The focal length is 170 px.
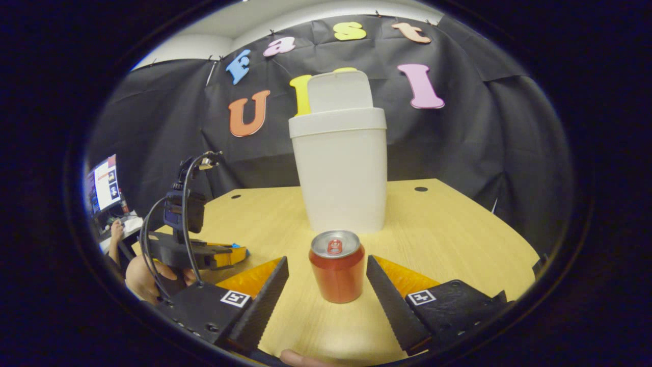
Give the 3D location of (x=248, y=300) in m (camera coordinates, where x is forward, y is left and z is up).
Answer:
(0.062, 0.044, -0.071)

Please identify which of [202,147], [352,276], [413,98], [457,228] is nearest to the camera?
[352,276]

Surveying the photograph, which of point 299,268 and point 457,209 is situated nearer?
point 299,268

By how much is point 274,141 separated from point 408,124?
658mm

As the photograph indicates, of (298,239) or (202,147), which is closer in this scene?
(298,239)

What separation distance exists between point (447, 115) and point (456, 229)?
0.576 m

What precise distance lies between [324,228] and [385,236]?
0.149m

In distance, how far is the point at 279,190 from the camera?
2.552ft

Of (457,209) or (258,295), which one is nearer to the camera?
(258,295)

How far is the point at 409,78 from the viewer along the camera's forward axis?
0.496 meters

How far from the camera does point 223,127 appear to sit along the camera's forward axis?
2.685ft

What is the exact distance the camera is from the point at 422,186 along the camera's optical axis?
23.60 inches

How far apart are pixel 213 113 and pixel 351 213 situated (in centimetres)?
115.6

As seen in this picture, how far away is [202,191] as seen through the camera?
89.2cm

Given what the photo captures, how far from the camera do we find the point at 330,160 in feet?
1.035

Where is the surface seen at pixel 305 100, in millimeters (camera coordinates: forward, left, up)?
(689, 109, 504)

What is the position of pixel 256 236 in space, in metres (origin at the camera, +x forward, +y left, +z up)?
(0.384, 0.187, -0.140)

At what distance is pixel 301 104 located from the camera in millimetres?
702

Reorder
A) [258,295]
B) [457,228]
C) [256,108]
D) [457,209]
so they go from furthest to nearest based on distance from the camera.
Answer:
[256,108] > [457,209] > [457,228] > [258,295]

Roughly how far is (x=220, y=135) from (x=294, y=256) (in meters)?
0.994

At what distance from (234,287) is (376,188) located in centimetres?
30.6

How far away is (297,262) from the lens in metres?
0.282

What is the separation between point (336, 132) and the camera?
0.950ft
